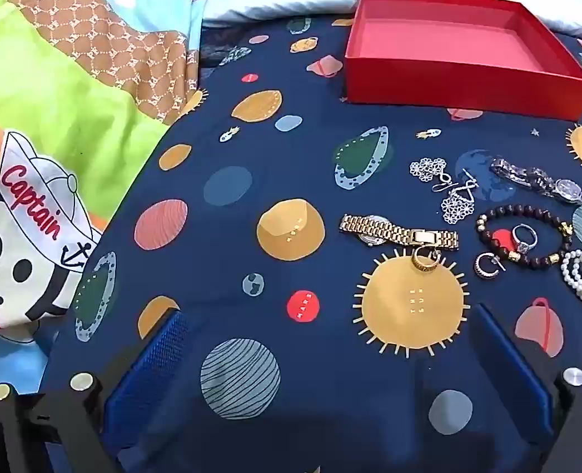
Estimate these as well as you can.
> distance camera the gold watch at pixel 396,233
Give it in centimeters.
21.1 cm
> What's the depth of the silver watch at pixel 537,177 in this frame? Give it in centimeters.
20.4 cm
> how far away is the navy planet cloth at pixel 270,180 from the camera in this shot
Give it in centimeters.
25.9 cm
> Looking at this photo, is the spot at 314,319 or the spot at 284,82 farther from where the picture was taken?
the spot at 284,82
